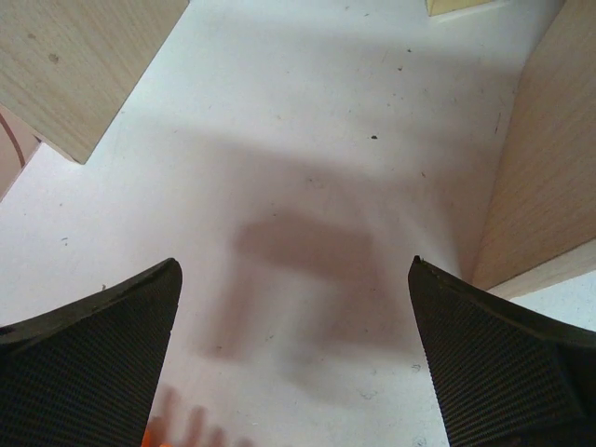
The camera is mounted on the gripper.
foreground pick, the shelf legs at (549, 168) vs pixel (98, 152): the shelf legs at (549, 168)
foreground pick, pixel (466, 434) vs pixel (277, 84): pixel (466, 434)
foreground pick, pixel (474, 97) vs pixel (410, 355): pixel (410, 355)
